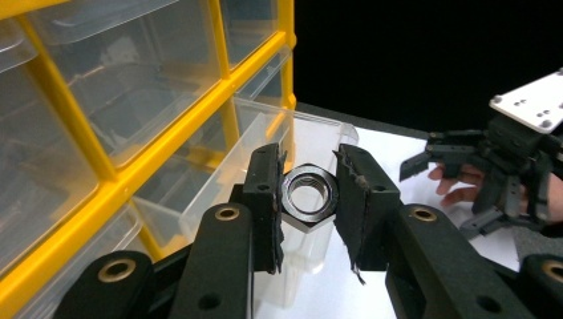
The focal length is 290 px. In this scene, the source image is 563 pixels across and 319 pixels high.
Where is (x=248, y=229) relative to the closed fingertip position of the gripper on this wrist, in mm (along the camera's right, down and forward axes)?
(-17, 8, -48)

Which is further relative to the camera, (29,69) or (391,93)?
(391,93)

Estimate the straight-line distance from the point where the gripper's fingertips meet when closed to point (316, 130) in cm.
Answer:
12.8

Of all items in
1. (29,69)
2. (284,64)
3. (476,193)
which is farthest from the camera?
(476,193)

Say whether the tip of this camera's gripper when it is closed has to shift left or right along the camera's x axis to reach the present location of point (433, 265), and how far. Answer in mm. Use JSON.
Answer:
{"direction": "right", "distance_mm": 18}

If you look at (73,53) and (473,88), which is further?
(473,88)

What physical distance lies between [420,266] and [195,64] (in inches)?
7.41

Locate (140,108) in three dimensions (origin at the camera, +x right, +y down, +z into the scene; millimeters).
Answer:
(-80, -29, 162)

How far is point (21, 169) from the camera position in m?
0.115

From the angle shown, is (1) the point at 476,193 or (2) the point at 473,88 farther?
(2) the point at 473,88

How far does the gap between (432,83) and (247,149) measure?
109.7 cm

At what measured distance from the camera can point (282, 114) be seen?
0.237 meters

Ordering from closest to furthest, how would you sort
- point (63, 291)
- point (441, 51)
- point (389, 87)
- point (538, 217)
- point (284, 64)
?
point (63, 291) < point (538, 217) < point (284, 64) < point (441, 51) < point (389, 87)

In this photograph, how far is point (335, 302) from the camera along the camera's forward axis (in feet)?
1.020

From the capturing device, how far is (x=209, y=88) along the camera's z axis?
0.219 m

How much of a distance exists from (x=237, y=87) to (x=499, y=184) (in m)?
0.273

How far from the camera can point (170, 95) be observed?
7.17 inches

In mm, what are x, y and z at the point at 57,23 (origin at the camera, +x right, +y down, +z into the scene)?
(-80, -49, 102)

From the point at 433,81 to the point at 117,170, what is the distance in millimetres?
1188

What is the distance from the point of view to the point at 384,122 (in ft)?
4.368

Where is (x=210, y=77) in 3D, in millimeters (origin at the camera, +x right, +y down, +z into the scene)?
(-54, -62, 218)

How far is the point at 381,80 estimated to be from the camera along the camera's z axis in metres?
1.152

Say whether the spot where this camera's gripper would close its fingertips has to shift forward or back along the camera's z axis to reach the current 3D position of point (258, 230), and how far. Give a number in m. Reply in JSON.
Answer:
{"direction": "back", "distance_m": 0.035}

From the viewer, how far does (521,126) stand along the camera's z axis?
275 mm

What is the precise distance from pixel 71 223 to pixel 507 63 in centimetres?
125.0

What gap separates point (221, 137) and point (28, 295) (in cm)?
18.2

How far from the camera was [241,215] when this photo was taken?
0.070 metres
